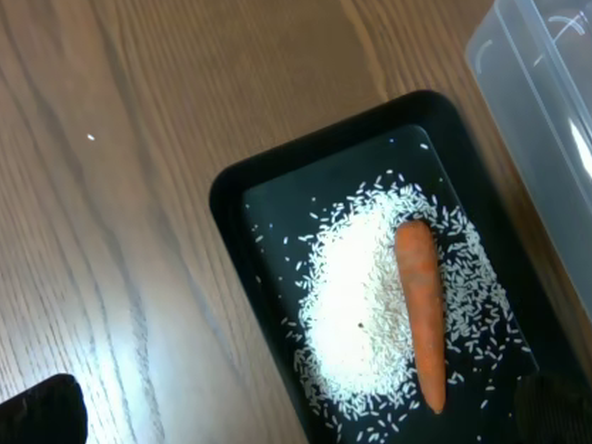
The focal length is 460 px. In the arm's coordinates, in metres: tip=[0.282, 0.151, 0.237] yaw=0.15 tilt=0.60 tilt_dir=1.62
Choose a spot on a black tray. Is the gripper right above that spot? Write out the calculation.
Black tray: at (300, 178)
Spot straight below the gripper: (272, 328)
Offset right in the picture ≈ 0.019 m
Offset up in the picture ≈ 0.112 m
Picture right, in the arm's axes = (cos(yaw), sin(yaw)) = (cos(0.15), sin(0.15)) = (0.989, 0.149)
Picture up, in the arm's axes = (-sin(yaw), cos(yaw)) = (-0.149, 0.989)
Move = offset right × picture right + offset up × picture up = 0.019 × (0.989, 0.149) + 0.112 × (-0.149, 0.989) = (0.002, 0.114) m
Target = tip + move = (0.282, 0.151) + (0.002, 0.114) = (0.284, 0.265) m
Distance to move = √(0.002² + 0.114²) = 0.114 m
Lined up (within 0.02 m)? 0.114 ≥ 0.02, so no
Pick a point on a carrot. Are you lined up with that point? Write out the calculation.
Carrot: at (416, 250)
Spot straight below the gripper: (272, 328)
Offset right in the picture ≈ 0.100 m
Offset up in the picture ≈ 0.056 m
Picture right, in the arm's axes = (cos(yaw), sin(yaw)) = (cos(0.15), sin(0.15)) = (0.989, 0.149)
Picture up, in the arm's axes = (-sin(yaw), cos(yaw)) = (-0.149, 0.989)
Move = offset right × picture right + offset up × picture up = 0.100 × (0.989, 0.149) + 0.056 × (-0.149, 0.989) = (0.091, 0.070) m
Target = tip + move = (0.282, 0.151) + (0.091, 0.070) = (0.373, 0.221) m
Distance to move = √(0.091² + 0.070²) = 0.115 m
Lined up (within 0.02 m)? 0.115 ≥ 0.02, so no
